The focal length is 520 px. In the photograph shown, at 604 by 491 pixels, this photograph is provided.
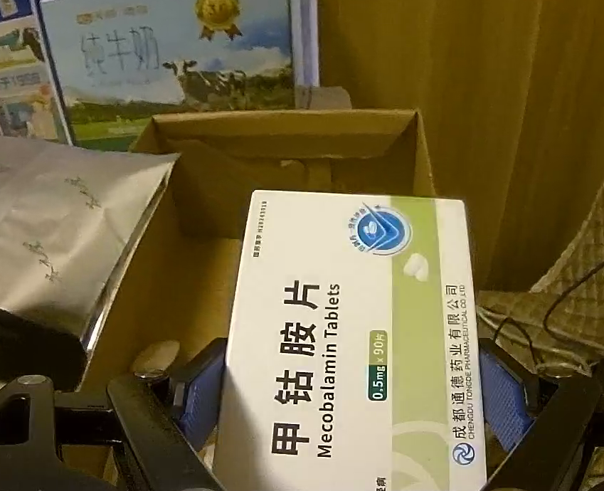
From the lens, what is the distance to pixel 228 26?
19.68 inches

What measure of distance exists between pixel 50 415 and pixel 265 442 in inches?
2.19

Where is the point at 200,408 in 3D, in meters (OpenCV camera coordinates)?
(-0.023, 0.036, 0.112)

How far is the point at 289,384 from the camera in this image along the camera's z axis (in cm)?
12.6

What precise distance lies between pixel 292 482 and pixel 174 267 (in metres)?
0.360

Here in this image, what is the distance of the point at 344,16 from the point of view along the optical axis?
63.0cm

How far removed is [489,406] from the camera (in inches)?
4.61

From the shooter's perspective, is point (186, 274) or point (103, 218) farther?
point (186, 274)

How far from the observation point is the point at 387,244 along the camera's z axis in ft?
0.480

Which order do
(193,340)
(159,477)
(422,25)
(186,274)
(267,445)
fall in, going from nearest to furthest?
(159,477)
(267,445)
(193,340)
(186,274)
(422,25)

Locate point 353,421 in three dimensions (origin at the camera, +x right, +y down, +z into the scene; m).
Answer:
(0.012, 0.042, 0.120)

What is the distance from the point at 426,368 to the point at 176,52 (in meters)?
0.485

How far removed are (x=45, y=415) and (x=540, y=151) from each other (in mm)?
830

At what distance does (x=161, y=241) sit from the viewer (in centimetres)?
42.7

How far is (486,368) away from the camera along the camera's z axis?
0.122 metres

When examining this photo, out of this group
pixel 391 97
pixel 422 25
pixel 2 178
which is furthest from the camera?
pixel 391 97

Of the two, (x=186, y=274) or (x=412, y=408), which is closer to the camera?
(x=412, y=408)

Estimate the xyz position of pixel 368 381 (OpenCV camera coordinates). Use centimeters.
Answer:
(1.6, 3.3, 12.6)

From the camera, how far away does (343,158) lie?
1.329ft

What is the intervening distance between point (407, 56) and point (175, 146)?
389 mm

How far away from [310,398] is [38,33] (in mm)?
553

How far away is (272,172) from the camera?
0.422 metres

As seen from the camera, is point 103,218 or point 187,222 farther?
point 187,222
